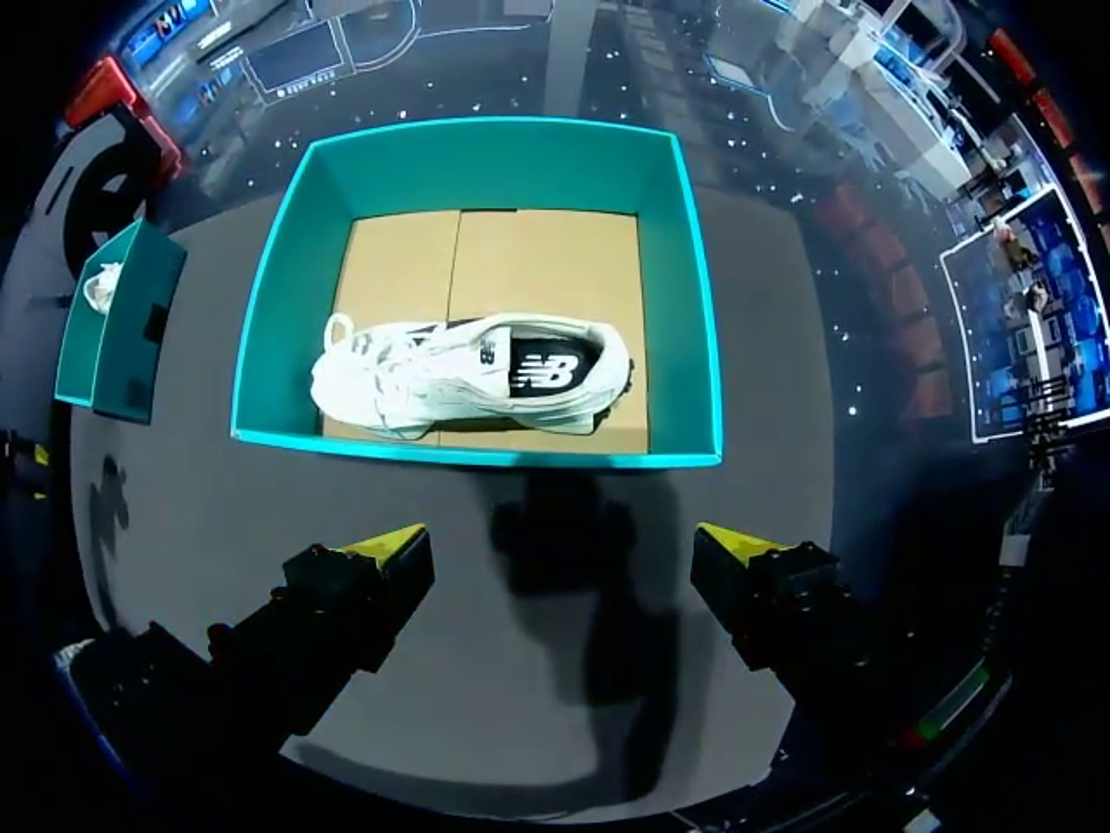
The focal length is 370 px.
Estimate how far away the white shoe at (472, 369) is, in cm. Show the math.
Actual span: about 7.5 cm
Opposite edges: (472, 320), (472, 420)
Span in the image = 420 - 320 = 100 px
Distance = focal length * actual span / span in the image = 370 * 7.5 / 100 = 27.8 cm
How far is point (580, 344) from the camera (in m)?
0.316
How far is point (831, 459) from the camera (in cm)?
39.1
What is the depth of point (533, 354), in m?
0.315
